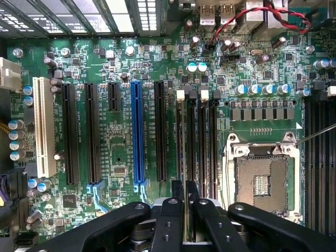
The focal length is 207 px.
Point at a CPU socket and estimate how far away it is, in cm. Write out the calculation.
Position in the image: (260, 178)
Edge pixels: (219, 178), (300, 176)
Size in the image = √((300 − 219)² + (178 − 176)²) = 81 px
Physical size ≈ 8.1 cm
Distance from the camera = focal length × physical size ÷ size in the image = 207 × 8.1 ÷ 81 = 20.7 cm
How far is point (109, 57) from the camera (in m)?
0.188
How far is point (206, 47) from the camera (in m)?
0.179
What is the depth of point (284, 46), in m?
0.195
